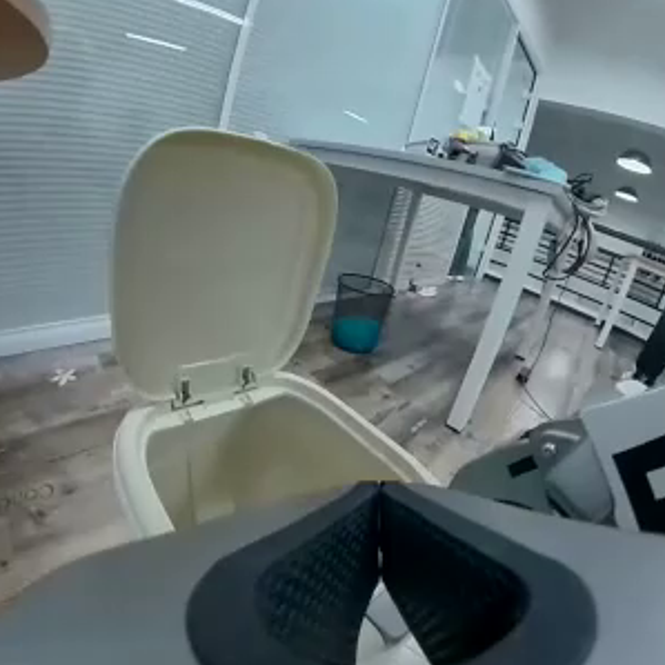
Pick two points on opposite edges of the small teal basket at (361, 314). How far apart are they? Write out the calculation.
Physical span ~ 20.3 cm
Opposite edges: (334, 309), (386, 320)
Span in the image = sqrt((386 - 334)**2 + (320 - 309)**2) = 53 px
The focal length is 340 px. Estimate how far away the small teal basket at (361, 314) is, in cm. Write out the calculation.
Distance from the camera = focal length * physical span / span in the image = 340 * 20.3 / 53 = 130.2 cm
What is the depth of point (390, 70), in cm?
137.6
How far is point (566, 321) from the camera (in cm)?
258.3
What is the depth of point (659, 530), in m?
0.074
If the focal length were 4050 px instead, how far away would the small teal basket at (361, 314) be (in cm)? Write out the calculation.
Distance from the camera = focal length * physical span / span in the image = 4050 * 20.3 / 53 = 1551.2 cm
